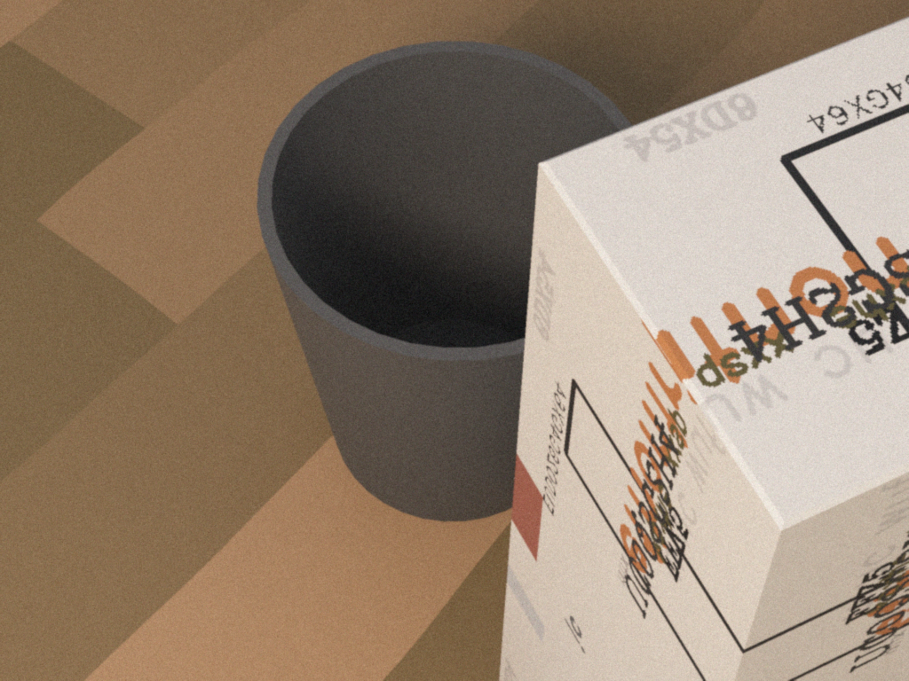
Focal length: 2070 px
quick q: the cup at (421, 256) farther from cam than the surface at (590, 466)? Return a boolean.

true

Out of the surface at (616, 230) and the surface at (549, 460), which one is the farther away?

The surface at (549, 460) is the farther one.

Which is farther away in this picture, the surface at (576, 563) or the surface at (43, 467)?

The surface at (43, 467) lies farther out.

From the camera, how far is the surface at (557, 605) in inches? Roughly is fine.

Depth: 15 inches.

